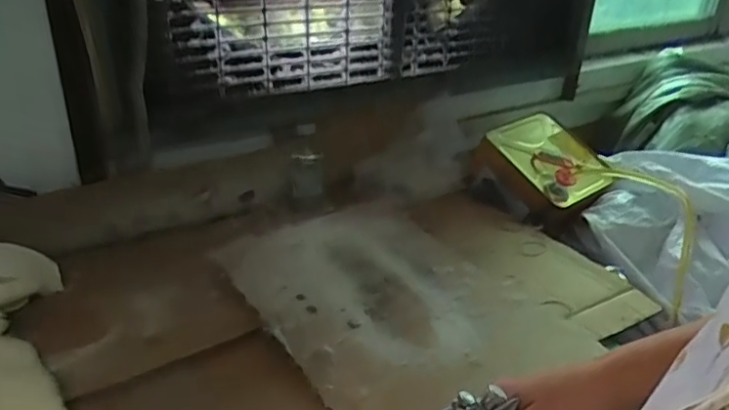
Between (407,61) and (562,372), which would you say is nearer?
(562,372)

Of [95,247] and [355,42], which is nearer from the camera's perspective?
[95,247]

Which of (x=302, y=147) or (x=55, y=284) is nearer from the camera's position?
(x=55, y=284)

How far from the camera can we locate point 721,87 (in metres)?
1.501

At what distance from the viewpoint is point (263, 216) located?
1143mm

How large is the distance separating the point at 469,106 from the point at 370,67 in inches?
12.46

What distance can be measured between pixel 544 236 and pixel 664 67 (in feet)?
2.957

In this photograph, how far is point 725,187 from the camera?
1143 millimetres

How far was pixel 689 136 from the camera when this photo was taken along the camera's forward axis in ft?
4.589

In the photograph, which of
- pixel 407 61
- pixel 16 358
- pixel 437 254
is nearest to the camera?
pixel 16 358

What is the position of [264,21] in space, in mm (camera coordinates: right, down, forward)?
(-173, -316, 1004)

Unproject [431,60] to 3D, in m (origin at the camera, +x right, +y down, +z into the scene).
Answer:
(0.145, -0.315, 1.263)

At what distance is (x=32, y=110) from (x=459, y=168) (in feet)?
2.547

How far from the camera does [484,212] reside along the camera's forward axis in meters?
1.150

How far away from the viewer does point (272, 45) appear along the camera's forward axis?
107.7cm

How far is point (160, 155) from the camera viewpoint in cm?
107.6

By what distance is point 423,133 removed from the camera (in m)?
1.306

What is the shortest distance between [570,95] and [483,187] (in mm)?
592

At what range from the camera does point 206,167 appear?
1.002 metres

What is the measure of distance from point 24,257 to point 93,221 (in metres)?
0.132

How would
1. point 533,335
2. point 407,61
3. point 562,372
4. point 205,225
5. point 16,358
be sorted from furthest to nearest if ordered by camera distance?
point 407,61
point 205,225
point 533,335
point 16,358
point 562,372

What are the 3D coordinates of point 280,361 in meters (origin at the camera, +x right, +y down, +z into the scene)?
(-0.108, 0.202, 0.752)

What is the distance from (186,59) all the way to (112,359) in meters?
0.512
